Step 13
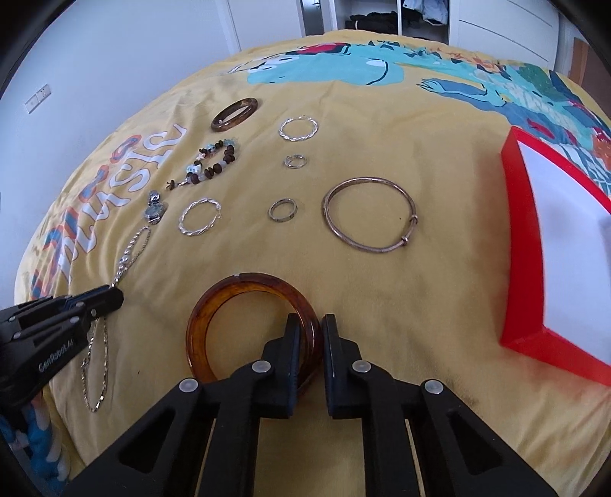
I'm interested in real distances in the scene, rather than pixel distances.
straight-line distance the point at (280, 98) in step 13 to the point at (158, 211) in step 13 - 8.9in.
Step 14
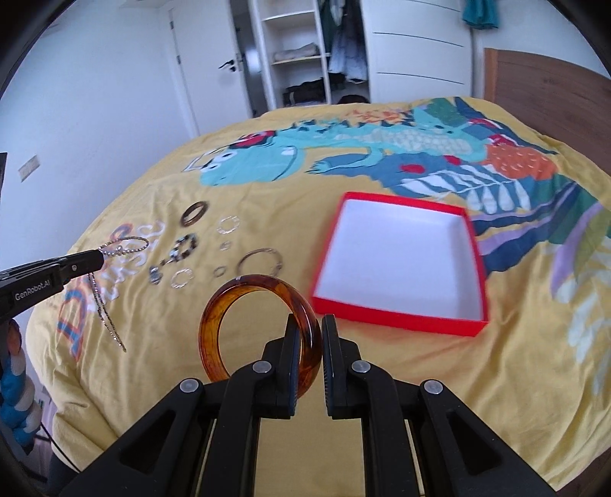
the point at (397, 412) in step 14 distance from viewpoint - 2.1in.
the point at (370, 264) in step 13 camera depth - 5.3in.
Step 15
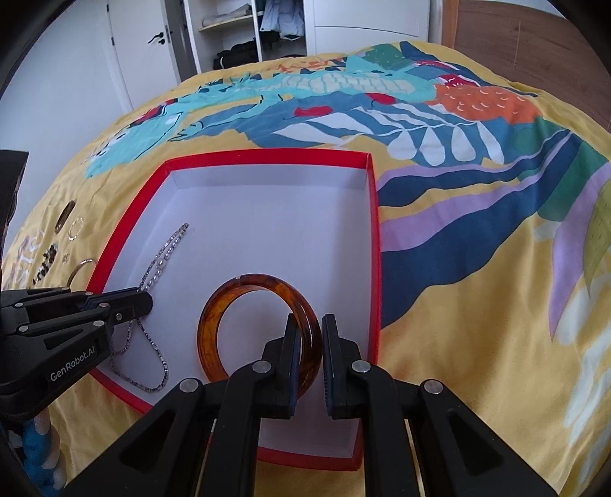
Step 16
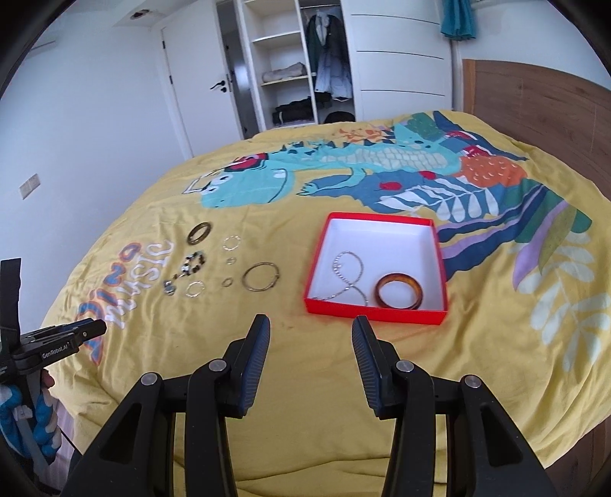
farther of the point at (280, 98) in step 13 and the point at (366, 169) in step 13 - The point at (280, 98) in step 13.
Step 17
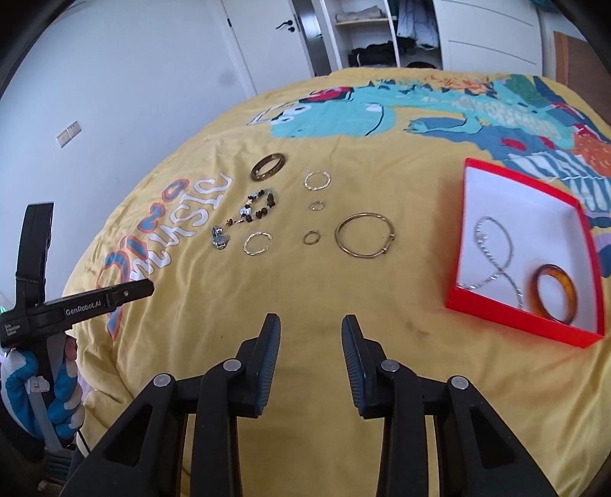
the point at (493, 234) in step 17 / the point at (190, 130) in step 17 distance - 80.0in.
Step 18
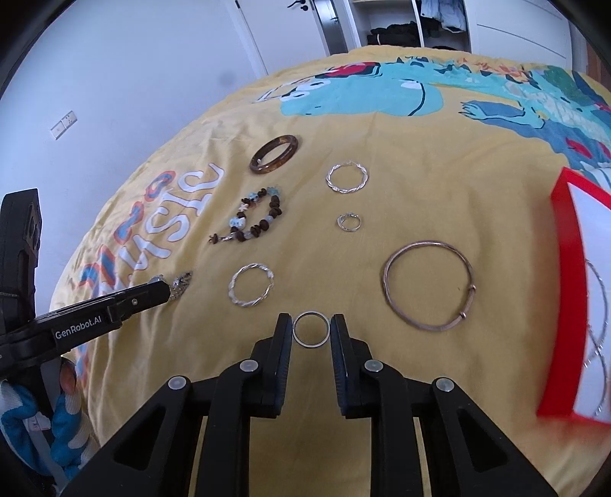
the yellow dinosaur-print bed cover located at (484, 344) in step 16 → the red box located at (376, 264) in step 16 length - 8.8in.
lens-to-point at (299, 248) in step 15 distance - 6.7in.
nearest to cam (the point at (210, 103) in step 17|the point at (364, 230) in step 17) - The point at (364, 230) in step 17.
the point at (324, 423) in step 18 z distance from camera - 4.3in.
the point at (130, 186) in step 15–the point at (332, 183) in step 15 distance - 11.3in.
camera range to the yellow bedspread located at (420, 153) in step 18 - 8.3in.
